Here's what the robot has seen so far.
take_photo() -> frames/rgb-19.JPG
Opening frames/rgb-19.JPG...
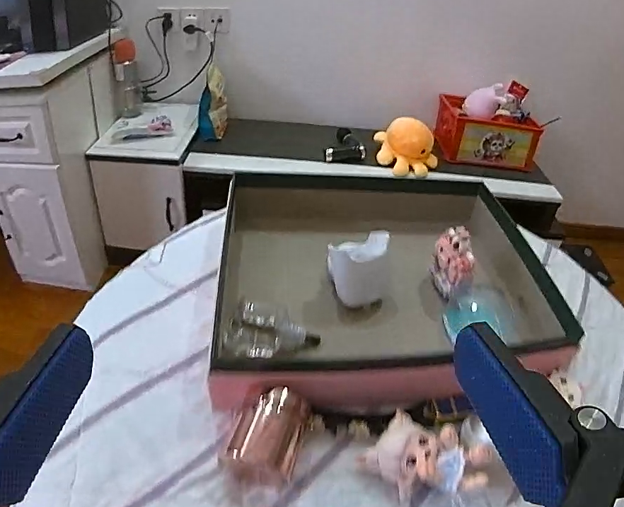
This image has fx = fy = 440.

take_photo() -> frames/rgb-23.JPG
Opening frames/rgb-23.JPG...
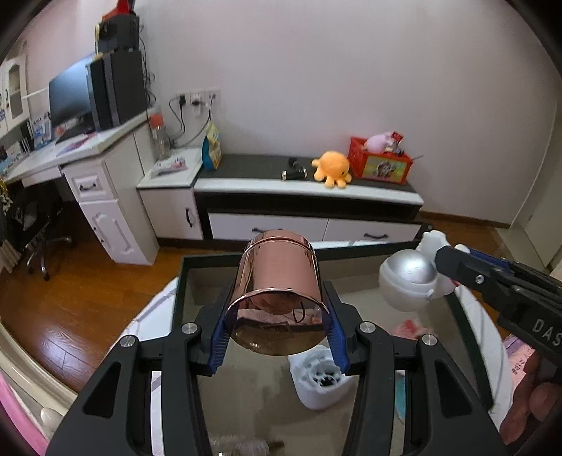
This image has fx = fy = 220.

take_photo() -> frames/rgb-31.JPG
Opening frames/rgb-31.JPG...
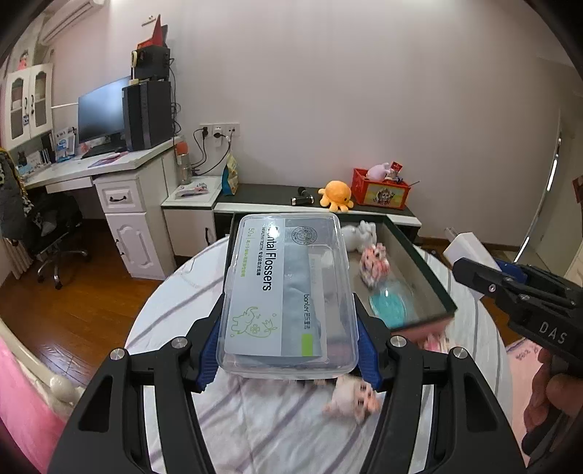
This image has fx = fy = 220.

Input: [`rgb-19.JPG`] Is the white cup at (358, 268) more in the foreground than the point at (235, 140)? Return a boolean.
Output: True
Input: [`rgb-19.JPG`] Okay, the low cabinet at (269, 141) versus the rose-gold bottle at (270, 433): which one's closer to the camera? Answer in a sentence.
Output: It's the rose-gold bottle.
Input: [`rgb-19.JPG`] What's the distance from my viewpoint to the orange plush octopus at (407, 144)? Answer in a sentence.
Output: Its depth is about 1.20 m.
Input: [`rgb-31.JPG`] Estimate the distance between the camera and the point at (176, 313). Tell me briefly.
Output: About 0.25 m.
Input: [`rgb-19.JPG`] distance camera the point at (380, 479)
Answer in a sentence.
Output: I'd say 0.26 m.
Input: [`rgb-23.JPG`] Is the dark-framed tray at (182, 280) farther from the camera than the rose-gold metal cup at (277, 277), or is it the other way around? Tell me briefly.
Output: the dark-framed tray
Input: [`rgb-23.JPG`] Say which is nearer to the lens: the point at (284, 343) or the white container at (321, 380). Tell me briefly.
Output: The point at (284, 343), I think.
